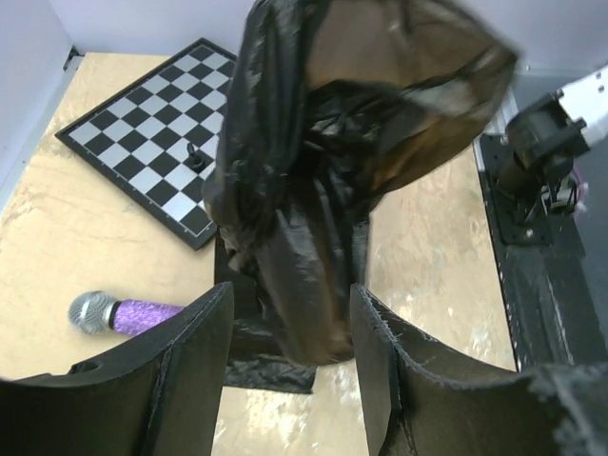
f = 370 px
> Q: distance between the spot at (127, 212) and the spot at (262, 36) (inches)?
16.3
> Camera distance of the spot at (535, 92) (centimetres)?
66.1
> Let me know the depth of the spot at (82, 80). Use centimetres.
66.9
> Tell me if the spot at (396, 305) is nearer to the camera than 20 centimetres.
no
